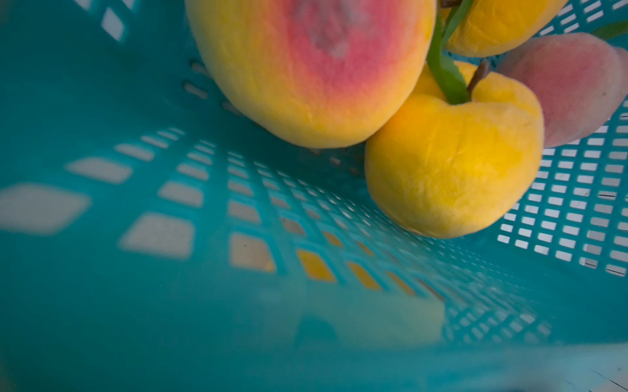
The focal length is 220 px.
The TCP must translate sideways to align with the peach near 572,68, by 14.8 centimeters to the right.
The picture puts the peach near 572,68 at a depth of 12.9 centimeters.
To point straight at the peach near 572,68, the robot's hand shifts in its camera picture up.
